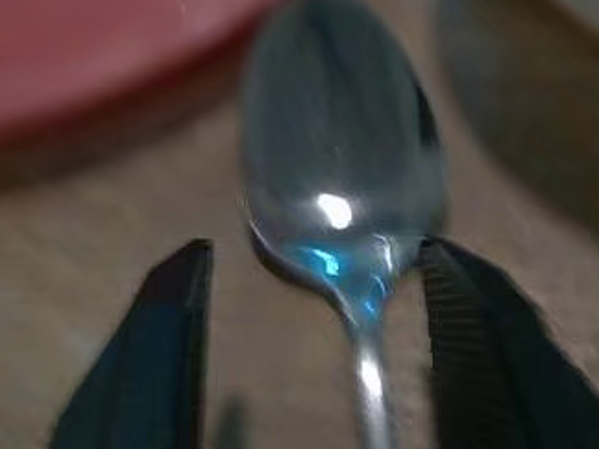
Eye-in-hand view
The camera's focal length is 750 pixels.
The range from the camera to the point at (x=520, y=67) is 15 cm.
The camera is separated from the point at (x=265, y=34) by 14 cm.
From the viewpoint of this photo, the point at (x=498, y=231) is 14 cm away.
